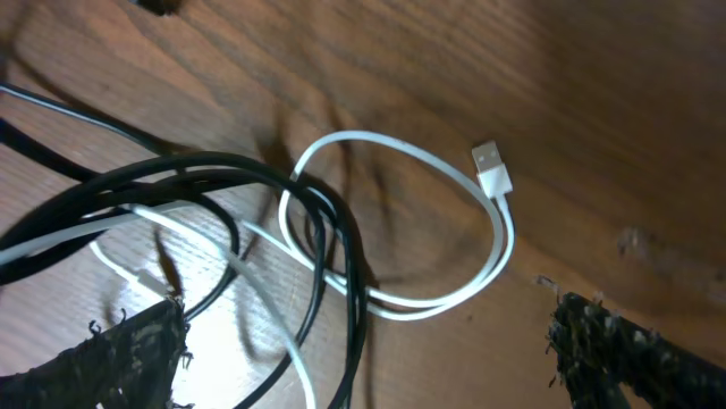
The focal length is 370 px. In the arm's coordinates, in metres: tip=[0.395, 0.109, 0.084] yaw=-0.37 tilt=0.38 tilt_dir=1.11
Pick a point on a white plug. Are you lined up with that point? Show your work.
White plug: at (492, 175)
Going straight down, the gripper lands at: (353, 264)
Gap right in the picture ~ 0.069 m
Gap up in the picture ~ 0.045 m
Picture right, in the arm's axes = (cos(yaw), sin(yaw)) = (cos(-0.37), sin(-0.37)) = (0.932, -0.362)
Picture up, in the arm's axes = (-sin(yaw), cos(yaw)) = (0.362, 0.932)
Move = gap right * picture right + gap up * picture up = 0.069 * (0.932, -0.362) + 0.045 * (0.362, 0.932) = (0.081, 0.017) m
New position = tip + move = (0.395, 0.109) + (0.081, 0.017) = (0.476, 0.126) m
Length of the move = sqrt(0.081**2 + 0.017**2) = 0.083 m
Lined up (within 0.02 m)? 0.083 >= 0.02, so no
